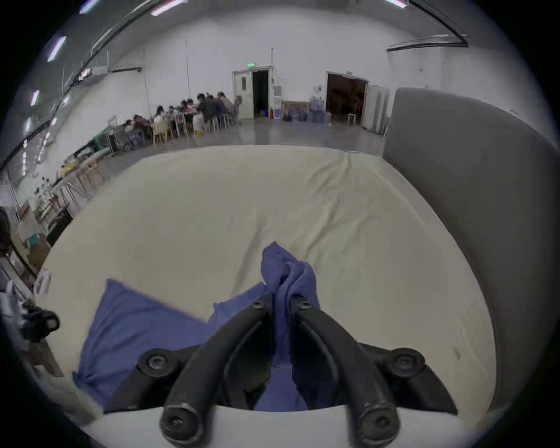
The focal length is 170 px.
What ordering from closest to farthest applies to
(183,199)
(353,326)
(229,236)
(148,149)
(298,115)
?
(353,326), (229,236), (183,199), (148,149), (298,115)

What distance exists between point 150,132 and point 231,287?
6275 mm

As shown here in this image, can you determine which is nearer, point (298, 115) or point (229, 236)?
point (229, 236)

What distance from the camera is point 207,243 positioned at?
0.392m

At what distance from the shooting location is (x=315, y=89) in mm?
4767

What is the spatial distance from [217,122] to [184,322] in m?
5.190

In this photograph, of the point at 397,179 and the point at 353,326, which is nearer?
the point at 353,326

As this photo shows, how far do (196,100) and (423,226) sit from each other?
7960mm

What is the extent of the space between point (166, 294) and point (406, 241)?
2.069ft

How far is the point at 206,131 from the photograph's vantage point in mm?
3939

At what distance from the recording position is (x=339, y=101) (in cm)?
529.8

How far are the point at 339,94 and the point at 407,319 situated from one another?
24.718ft

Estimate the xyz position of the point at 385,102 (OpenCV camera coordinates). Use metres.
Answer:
(3.582, -4.129, 3.871)

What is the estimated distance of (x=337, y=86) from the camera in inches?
188.16

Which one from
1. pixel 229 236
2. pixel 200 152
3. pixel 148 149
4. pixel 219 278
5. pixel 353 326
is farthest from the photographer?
pixel 148 149

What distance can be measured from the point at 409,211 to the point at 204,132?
496.6cm

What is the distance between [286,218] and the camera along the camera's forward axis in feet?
1.519

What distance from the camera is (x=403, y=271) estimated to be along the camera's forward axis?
32.0 cm

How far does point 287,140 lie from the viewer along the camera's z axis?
3.257 meters

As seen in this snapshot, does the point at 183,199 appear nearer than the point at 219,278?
No

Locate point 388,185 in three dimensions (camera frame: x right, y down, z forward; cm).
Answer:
(49.0, -17.4, 63.1)

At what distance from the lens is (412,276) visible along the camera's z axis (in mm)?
306

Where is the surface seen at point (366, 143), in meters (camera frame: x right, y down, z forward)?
(2.227, -2.077, 3.565)
